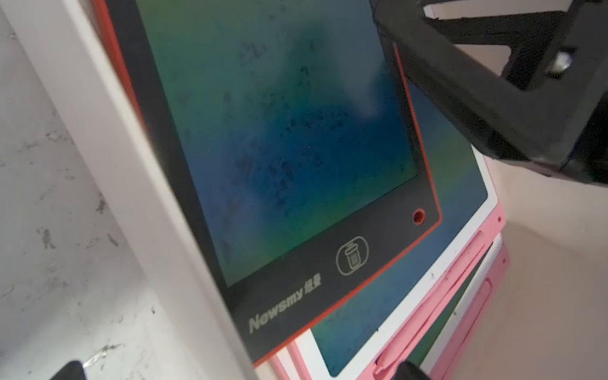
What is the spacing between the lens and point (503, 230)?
270 mm

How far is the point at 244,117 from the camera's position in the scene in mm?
113

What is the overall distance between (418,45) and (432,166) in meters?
0.09

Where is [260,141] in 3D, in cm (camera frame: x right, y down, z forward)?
(-1.5, -1.5, 11.7)

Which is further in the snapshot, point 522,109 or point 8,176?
point 522,109

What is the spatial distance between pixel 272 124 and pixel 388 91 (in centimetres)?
6.7

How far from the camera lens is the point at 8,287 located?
0.10 meters

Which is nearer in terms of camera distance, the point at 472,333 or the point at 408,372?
the point at 408,372

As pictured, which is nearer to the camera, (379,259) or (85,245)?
(85,245)

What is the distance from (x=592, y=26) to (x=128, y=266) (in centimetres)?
16.6

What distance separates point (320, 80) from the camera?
0.447 ft

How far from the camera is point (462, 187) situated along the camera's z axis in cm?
23.1

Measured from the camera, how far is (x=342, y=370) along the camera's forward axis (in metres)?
0.17

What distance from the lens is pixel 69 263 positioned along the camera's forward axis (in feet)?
0.37

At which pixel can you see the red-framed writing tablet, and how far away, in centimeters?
(268, 86), 12.0 centimeters

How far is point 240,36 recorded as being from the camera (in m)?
0.11

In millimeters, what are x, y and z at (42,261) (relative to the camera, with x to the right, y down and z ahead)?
(-87, 23, 107)

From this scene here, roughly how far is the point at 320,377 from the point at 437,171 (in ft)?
0.39
